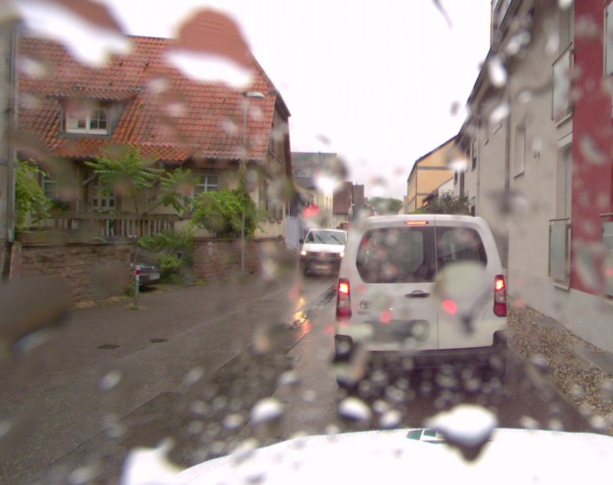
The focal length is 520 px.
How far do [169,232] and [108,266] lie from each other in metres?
6.19

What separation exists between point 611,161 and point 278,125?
2041 centimetres

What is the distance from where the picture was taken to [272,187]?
2415 centimetres

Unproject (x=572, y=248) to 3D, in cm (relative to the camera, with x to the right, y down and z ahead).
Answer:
(429, 11, 756)

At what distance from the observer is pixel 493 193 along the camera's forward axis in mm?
15745

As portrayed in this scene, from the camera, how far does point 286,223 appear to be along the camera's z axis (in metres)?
32.6

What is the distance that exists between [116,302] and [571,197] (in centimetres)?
965

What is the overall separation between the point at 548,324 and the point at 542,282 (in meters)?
1.60

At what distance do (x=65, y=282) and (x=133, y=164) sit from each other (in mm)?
3445

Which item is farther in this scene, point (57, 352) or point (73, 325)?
point (73, 325)

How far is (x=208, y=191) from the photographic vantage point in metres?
20.9

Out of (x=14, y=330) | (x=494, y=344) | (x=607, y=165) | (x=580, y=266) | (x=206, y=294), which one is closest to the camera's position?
(x=494, y=344)

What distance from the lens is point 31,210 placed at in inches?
475

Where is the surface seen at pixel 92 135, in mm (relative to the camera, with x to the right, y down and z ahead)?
(-7293, -3867, 21357)

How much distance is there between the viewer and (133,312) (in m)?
11.3

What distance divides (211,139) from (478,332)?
1750 cm

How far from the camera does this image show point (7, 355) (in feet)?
24.3

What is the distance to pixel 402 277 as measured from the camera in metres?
5.04

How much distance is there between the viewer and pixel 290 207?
3424 cm

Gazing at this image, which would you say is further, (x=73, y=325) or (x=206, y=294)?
(x=206, y=294)

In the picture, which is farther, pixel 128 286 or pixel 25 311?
pixel 128 286

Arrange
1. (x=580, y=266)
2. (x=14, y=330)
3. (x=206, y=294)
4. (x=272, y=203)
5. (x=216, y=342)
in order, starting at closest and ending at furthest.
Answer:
(x=580, y=266) < (x=216, y=342) < (x=14, y=330) < (x=206, y=294) < (x=272, y=203)

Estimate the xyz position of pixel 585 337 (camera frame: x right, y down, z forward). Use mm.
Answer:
(4139, 1421, 6953)
